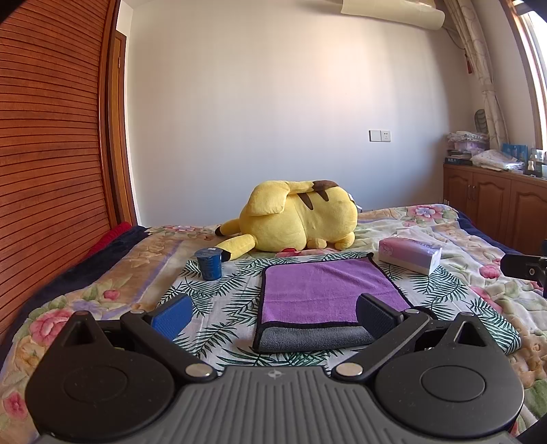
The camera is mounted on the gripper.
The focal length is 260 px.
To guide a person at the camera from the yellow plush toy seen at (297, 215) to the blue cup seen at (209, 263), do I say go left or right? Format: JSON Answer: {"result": "left"}
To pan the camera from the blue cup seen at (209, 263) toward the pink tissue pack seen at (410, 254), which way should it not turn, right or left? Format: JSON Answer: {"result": "left"}
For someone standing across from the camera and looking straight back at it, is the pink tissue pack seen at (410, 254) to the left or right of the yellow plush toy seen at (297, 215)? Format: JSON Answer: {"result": "left"}
